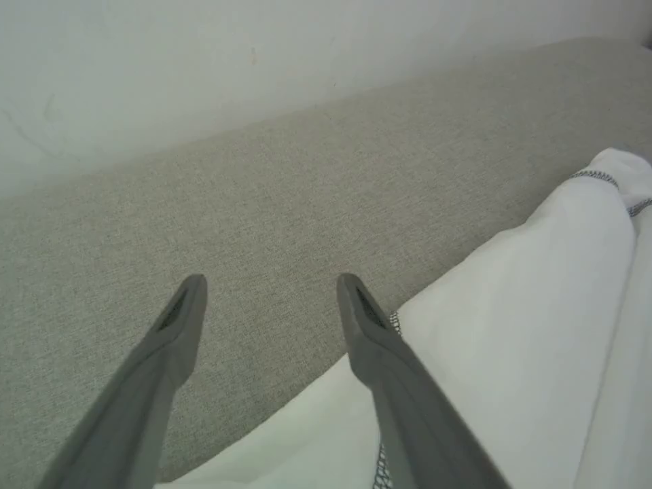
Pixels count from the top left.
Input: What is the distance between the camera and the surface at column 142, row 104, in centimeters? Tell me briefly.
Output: It's roughly 36.3 cm from the lens.
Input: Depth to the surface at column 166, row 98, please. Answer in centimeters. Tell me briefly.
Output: It's 37.2 cm away.
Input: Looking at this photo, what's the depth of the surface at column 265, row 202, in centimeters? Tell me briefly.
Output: Depth: 24.2 cm.
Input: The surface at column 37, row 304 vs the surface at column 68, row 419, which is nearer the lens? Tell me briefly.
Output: The surface at column 68, row 419.
